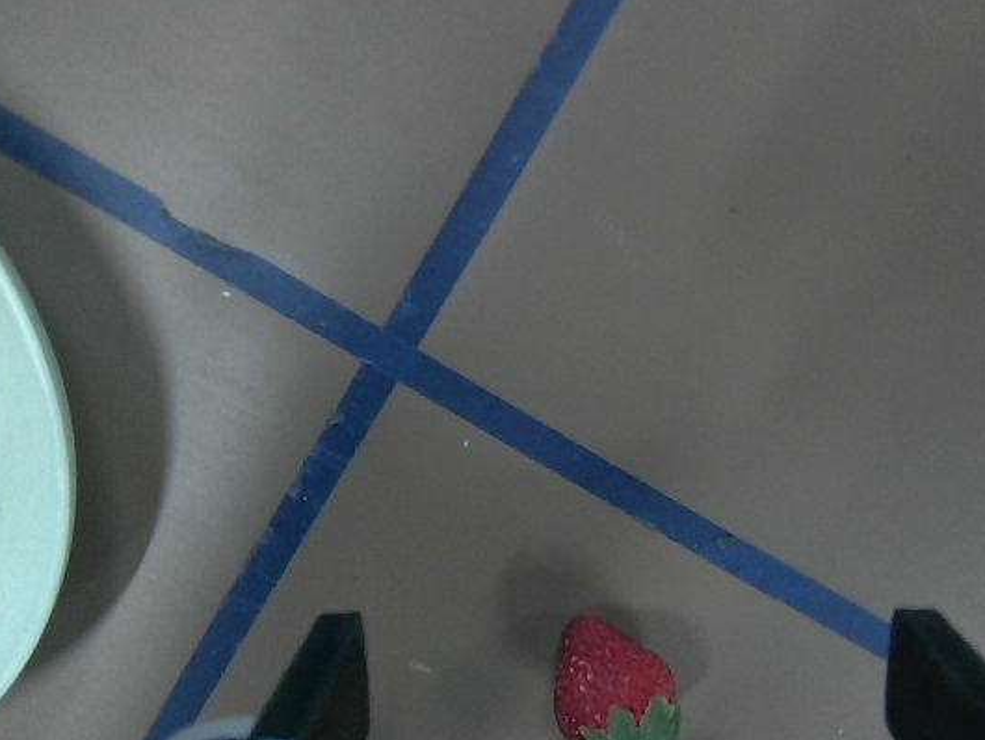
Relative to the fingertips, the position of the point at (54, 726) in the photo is lower.
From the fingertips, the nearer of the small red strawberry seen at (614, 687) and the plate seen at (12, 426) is the small red strawberry.
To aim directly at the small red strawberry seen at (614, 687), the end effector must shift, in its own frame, down.
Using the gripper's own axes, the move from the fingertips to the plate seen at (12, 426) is 141 mm left, 29 mm up and 47 mm forward.
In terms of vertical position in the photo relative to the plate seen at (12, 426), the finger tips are further down.
